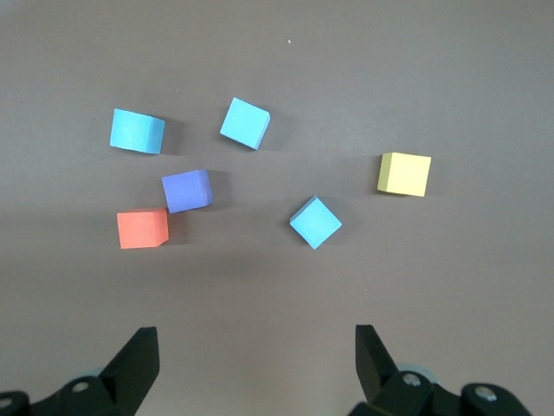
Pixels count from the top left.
Query: Along the gripper's pointing direction, how far is the fingertip plane from the blue cube located at 187,190 (inches)? Tell me briefly.
Result: About 15.1 in.
Query: Would you say the blue cube located at 187,190 is left or right of the gripper? Tell me briefly.
Result: Confirmed: left.
Query: Which gripper-frame move puts the fingers right at the blue block located at 245,123 (inches)? Tell me briefly.
Result: 1.5 in left, 5.9 in up and 14.7 in forward, relative to the hand.
